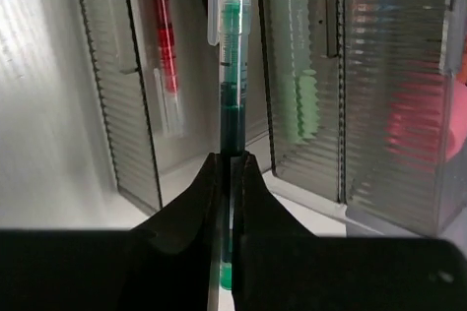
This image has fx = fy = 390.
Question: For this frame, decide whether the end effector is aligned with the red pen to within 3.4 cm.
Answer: nope

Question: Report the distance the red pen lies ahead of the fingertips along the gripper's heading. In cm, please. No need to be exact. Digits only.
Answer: 9

